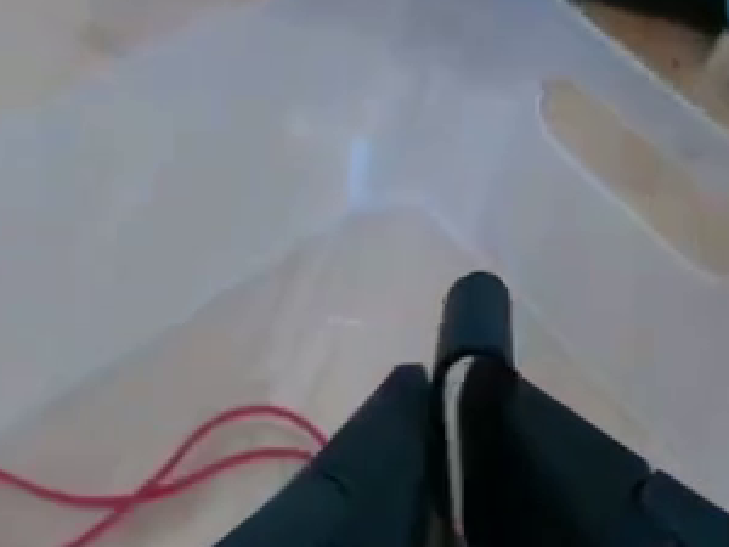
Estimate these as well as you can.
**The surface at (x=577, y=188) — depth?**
23.4 centimetres

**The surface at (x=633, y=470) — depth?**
7.3 centimetres

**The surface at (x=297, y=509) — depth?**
6.6 centimetres

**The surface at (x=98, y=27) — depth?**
25.1 centimetres

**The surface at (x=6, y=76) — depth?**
23.9 centimetres

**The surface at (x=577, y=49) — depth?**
26.2 centimetres

